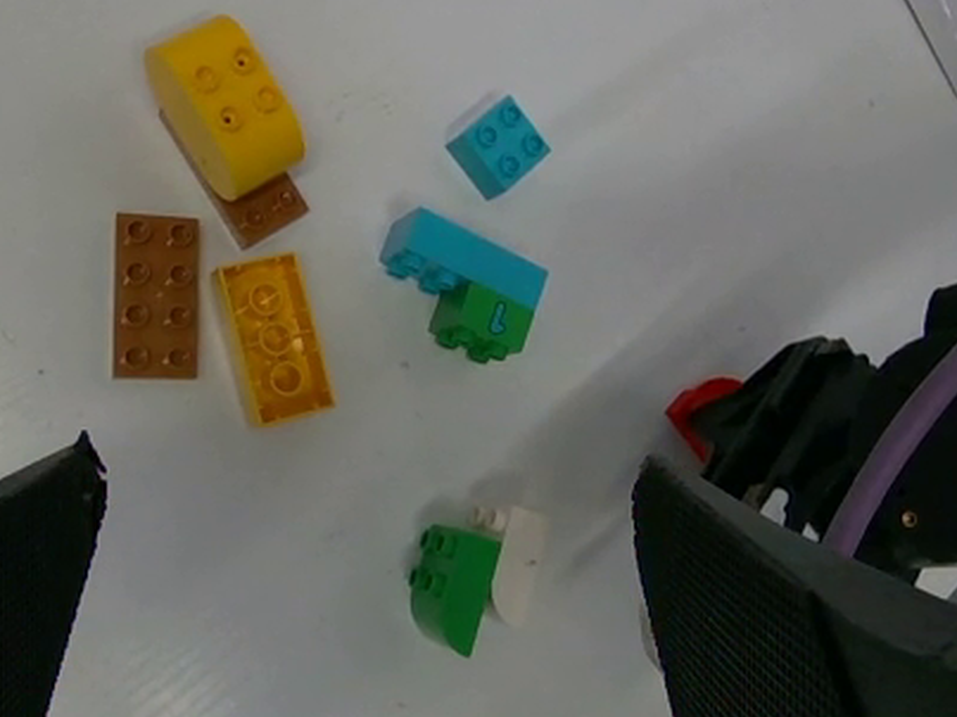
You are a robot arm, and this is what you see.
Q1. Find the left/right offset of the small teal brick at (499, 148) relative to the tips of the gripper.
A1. 5cm right

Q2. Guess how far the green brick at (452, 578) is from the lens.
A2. 37cm

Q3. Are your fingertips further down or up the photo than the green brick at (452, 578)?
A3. up

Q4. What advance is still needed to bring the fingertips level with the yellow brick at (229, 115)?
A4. 20cm

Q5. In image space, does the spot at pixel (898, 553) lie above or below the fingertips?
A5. below

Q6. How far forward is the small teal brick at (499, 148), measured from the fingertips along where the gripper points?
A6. 25cm

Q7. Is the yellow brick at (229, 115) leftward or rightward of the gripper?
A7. left

